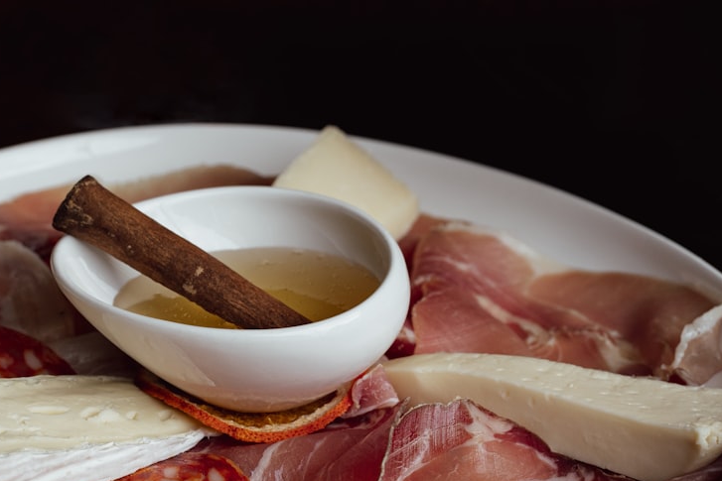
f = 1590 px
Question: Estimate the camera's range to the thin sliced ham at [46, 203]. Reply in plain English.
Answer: Close to 530mm.

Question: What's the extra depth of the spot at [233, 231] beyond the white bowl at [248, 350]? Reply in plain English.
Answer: 70mm, approximately.

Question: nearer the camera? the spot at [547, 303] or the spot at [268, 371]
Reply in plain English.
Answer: That's the spot at [268, 371].

